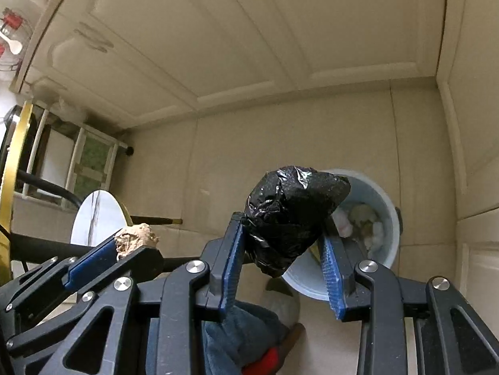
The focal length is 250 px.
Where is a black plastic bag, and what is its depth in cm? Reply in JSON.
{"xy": [289, 204], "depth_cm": 9.7}
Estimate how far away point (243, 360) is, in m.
0.290
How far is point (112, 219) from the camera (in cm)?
40.1
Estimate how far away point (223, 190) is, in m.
0.861
